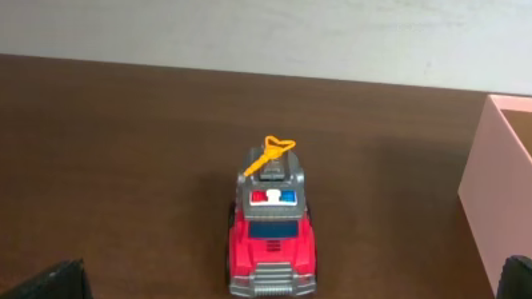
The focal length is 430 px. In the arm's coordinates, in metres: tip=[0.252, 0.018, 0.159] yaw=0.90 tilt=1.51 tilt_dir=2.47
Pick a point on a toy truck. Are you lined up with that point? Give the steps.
Toy truck: pixel (271, 268)
Going straight down, the gripper lands: below the picture
Offset right in the picture ≈ -0.008 m
Offset up in the picture ≈ 0.131 m
Picture right, in the arm's axes = (cos(yaw), sin(yaw)) = (cos(0.90), sin(0.90)) = (0.622, 0.783)
Picture up, in the arm's axes = (-sin(yaw), cos(yaw)) = (-0.783, 0.622)
Move = offset right · picture right + offset up · picture up = -0.008 · (0.622, 0.783) + 0.131 · (-0.783, 0.622) = (-0.108, 0.075) m
Goal = tip + move = (0.252, 0.018) + (-0.108, 0.075) = (0.144, 0.093) m
Length of the move = √((-0.108)² + 0.075²) = 0.131 m
Lined up (within 0.02 m)? 0.131 ≥ 0.02, so no
